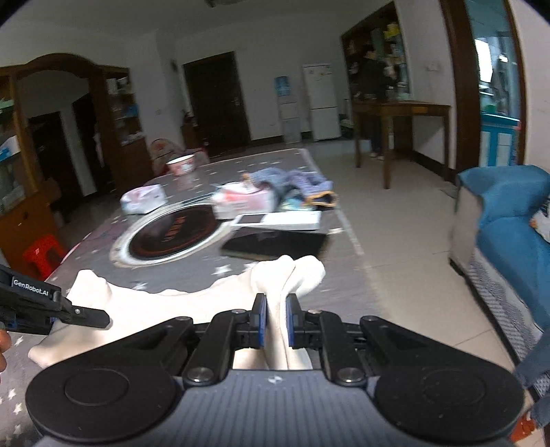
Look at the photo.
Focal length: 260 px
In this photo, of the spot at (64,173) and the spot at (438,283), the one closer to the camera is the spot at (438,283).
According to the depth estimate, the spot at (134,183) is 3.48 metres from the camera.
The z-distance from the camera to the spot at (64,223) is 3.26 metres.
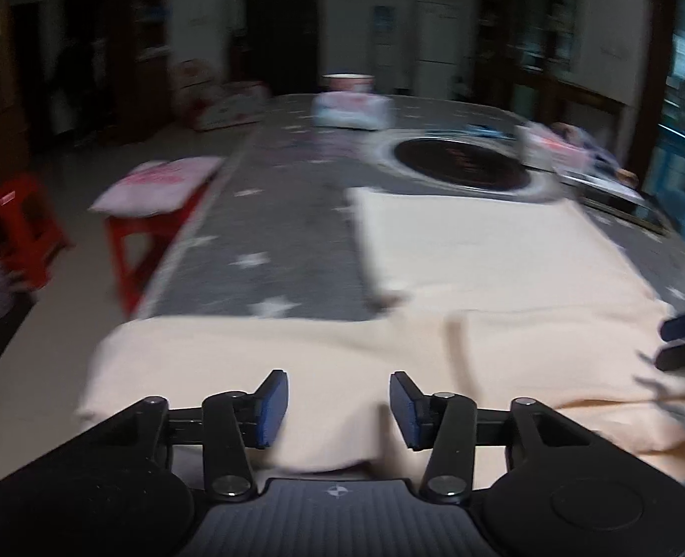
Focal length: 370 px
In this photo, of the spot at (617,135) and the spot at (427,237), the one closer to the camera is the spot at (427,237).
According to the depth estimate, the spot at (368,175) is 0.46 metres from the camera.
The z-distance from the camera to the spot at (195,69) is 3.37 metres.
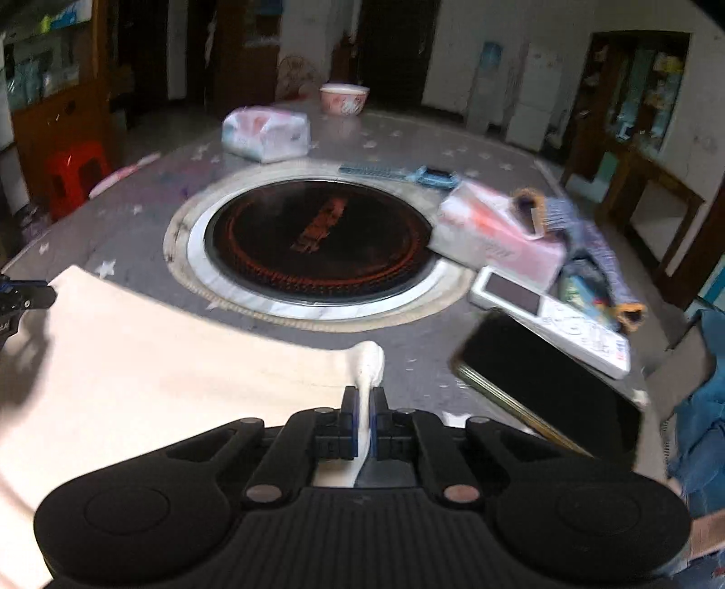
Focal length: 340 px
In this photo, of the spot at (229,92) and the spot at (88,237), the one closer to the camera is the spot at (88,237).
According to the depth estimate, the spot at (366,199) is 0.38 metres from the camera.
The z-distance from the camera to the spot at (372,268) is 0.29 metres.
